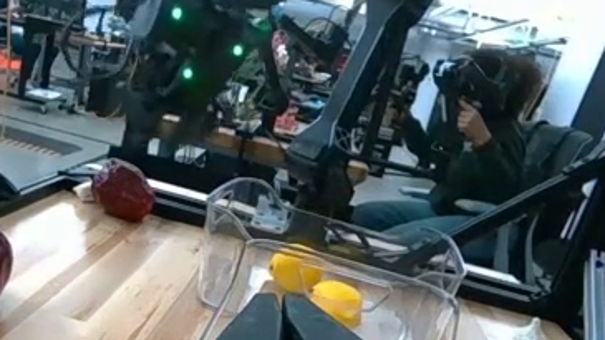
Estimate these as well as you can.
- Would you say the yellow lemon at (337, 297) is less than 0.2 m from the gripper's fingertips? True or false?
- false
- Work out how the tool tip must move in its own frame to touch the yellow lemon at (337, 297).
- right 0.091 m, down 0.195 m, forward 0.390 m
